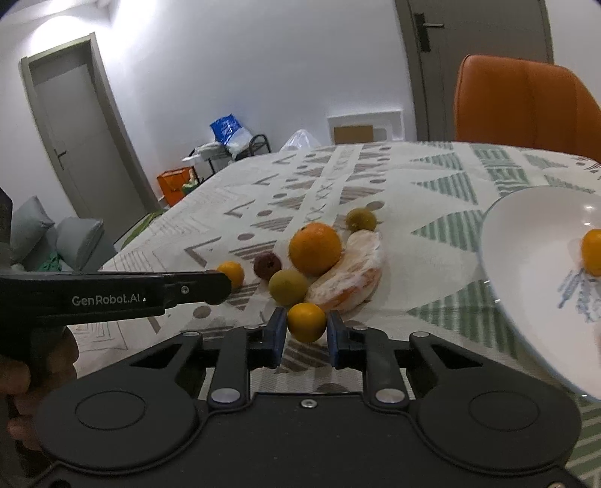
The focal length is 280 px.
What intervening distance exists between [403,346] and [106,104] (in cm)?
283.2

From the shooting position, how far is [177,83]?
174.7 centimetres

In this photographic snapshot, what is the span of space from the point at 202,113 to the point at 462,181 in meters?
2.104

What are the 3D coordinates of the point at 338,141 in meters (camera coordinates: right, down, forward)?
(0.182, -0.652, 1.627)

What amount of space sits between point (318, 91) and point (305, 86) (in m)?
0.086

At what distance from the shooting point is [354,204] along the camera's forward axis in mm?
288

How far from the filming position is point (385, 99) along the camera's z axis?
141.5 centimetres

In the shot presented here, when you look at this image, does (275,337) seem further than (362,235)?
No

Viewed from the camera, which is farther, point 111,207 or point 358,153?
point 111,207

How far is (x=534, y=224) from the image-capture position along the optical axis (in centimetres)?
17.7

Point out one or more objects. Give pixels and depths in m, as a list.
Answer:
- small orange [306,322]: 0.129 m

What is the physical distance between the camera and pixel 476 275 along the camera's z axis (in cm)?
17.9

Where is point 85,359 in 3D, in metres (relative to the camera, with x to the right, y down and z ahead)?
(-0.216, 0.108, 0.190)

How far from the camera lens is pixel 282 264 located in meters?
0.242

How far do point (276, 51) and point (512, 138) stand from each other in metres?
1.491

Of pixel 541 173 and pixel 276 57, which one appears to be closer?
pixel 541 173

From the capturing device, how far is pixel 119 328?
0.723ft

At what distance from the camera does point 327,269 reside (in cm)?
21.6
